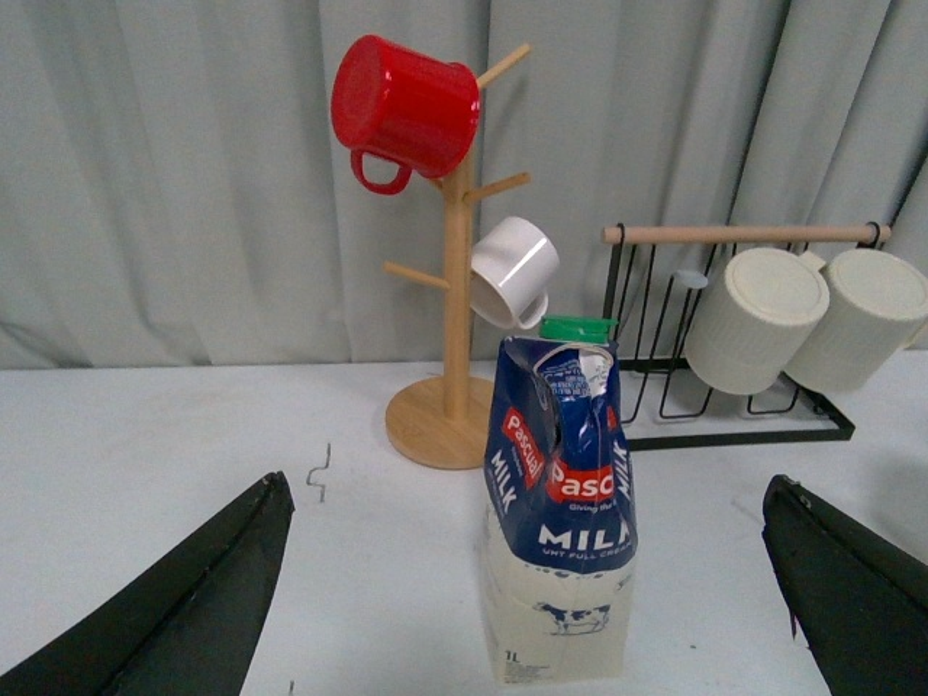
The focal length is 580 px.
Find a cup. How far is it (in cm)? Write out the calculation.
Location: (403, 105)
Opposite edges: (332, 100), (470, 145)
Span in pixels = sqrt((470 - 332)^2 + (145 - 100)^2) = 145 px
True span ≈ 8.9 cm
Distance = focal length * true span / span in pixels = 580 * 8.9 / 145 = 35.6 cm
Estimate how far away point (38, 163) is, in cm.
45.4
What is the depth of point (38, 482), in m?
0.45
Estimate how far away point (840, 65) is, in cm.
45.5
